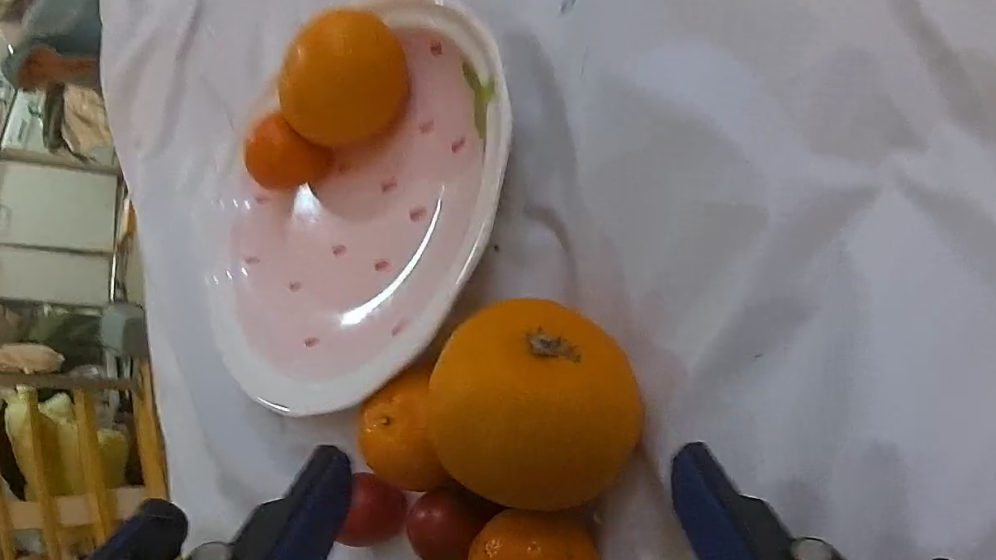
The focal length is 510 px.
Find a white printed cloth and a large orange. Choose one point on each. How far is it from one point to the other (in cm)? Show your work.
White printed cloth: at (846, 49), depth ≈ 11.1 cm
Large orange: at (533, 408), depth ≈ 12.2 cm
Gap across the image ≈ 13.8 cm
Depth gap = 12.2 − 11.1 = 1.1 cm
Straight-line distance = √(gap across the image² + depth gap²) = √(13.8² + 1.1²) = 13.8 cm
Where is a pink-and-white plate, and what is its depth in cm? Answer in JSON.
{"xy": [336, 281], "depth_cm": 22.7}
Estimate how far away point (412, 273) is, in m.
0.201
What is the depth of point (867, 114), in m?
0.110
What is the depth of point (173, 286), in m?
0.274
